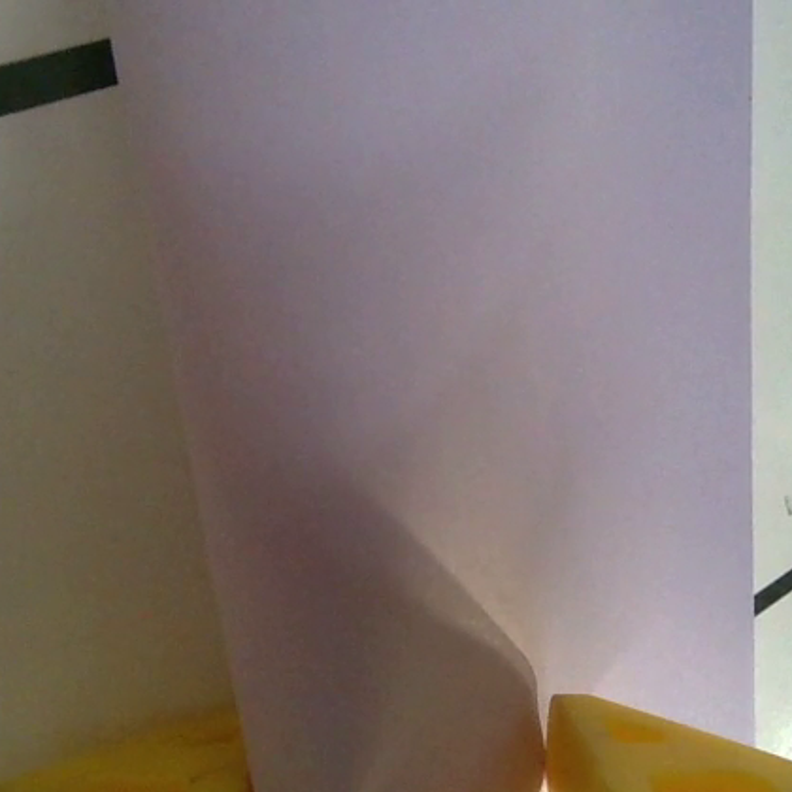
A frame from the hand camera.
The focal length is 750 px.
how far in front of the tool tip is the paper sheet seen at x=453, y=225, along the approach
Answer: The paper sheet seen at x=453, y=225 lies ahead of the gripper tips, along the gripper axis, by 1.7cm.
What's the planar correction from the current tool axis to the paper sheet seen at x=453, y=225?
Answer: The sideways and vertical offset from the gripper's axis to the paper sheet seen at x=453, y=225 is 0.4cm right and 5.8cm up.
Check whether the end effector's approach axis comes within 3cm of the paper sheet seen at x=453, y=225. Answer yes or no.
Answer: No
